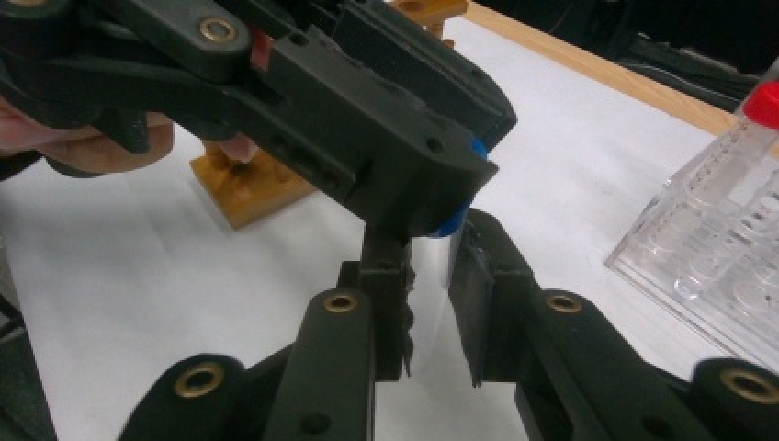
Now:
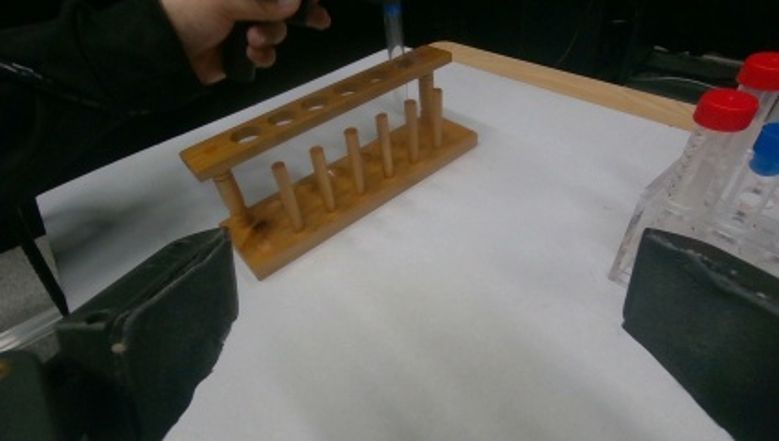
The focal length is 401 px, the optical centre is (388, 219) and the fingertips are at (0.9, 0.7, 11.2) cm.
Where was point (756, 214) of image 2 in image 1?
[774, 219]
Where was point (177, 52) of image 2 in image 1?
out of view
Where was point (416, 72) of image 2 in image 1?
[426, 18]
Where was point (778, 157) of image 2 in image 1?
out of view
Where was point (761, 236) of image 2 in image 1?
[775, 241]
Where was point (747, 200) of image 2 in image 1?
[767, 204]
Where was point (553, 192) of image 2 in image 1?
[553, 168]
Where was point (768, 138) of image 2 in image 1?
out of view
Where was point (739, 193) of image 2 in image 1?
[761, 196]
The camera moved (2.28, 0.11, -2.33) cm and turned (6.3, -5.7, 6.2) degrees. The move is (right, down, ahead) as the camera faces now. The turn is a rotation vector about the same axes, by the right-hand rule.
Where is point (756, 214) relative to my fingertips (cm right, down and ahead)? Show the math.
Match in image 1: (774, 219)
Lens distortion: small
Without the rotation = (774, 219) rotated by (-6.3, 5.7, -6.2) degrees = (859, 217)
Disparity in x = 859 - 756 = 103 px
Pixels from centre = 859 - 388 = 471 px
Depth = (focal length * move right - pixels from centre * move ahead) / disparity = (401 * 2.28 - 471 * (-2.33)) / 103 = (914.28 - (-1097.43)) / 103 = 2011.71 / 103 = 19.5 cm
Right of the camera ~ 18.1 cm
Down from the camera ~ -0.3 cm
Offset = (right, down, depth) - fingertips = (18.1, -0.3, 19.5) - (0.9, 0.7, 11.2) = (17.2, -1.0, 8.3) cm
Between the fingers? no
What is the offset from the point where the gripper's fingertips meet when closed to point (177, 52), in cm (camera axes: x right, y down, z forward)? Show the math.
Match in image 1: out of view, so can't triangulate
Depth ~ 28.6 cm
Right of the camera ~ -15.3 cm
Down from the camera ~ -12.1 cm
Offset = (right, down, depth) - fingertips = (-15.3, -12.1, 28.6) - (0.9, 0.7, 11.2) = (-16.2, -12.8, 17.4) cm
Between the fingers? no
